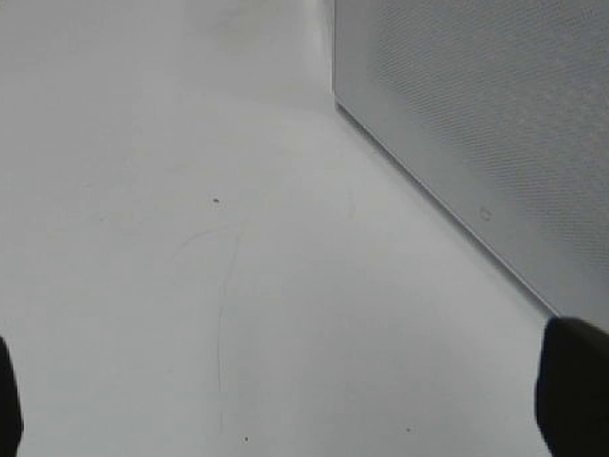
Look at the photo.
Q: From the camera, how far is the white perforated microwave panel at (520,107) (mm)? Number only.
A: 358
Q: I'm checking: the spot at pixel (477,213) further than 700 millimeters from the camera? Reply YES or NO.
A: NO
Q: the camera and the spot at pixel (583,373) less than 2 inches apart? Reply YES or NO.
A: NO
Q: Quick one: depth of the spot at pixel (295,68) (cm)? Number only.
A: 59.4
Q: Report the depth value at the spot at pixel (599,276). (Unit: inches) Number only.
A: 14.2
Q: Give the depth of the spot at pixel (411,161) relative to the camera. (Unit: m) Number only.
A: 0.489
